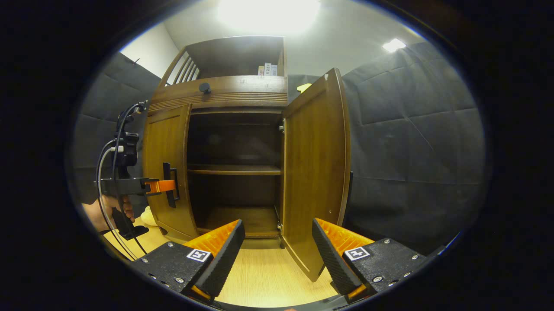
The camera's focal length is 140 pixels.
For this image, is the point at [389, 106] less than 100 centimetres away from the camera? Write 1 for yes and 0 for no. 1
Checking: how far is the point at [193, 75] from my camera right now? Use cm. Roughly 65.3 centimetres.
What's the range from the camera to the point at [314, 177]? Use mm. Roughly 268 millimetres.
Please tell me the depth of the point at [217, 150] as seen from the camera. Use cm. Roughly 76.8 centimetres.
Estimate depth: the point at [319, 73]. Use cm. Roughly 124.6 centimetres.
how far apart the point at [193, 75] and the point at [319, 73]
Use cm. Roughly 128.3 centimetres.
